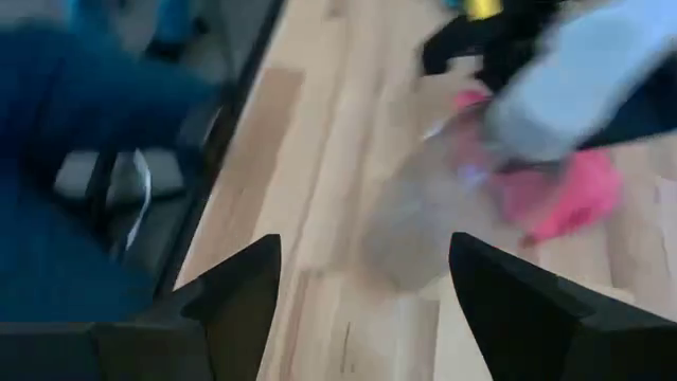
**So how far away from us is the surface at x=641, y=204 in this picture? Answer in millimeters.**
~362 mm

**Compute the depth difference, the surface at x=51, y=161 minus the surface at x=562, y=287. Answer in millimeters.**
~476 mm

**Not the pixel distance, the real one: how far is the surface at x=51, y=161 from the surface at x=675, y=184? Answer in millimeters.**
~850 mm

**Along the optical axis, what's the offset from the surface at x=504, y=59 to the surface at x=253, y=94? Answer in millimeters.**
~92 mm

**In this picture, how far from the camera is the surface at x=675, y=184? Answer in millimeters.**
~375 mm

